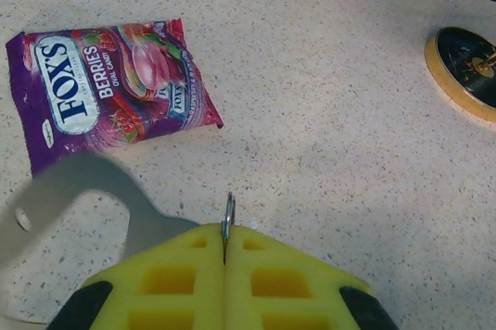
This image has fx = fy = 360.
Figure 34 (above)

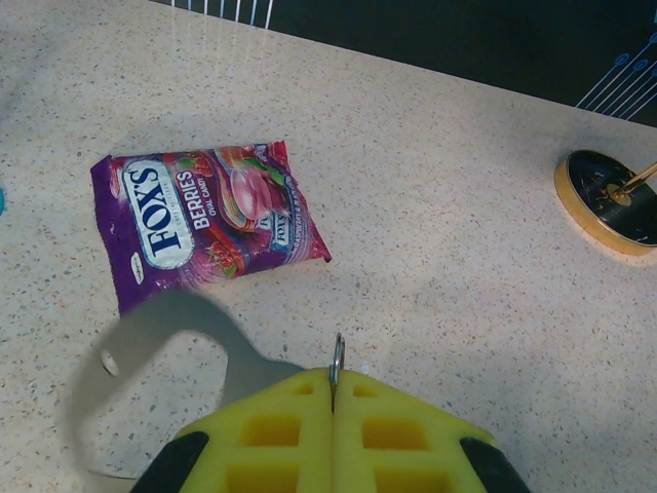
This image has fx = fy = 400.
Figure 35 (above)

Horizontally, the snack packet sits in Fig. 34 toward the left.
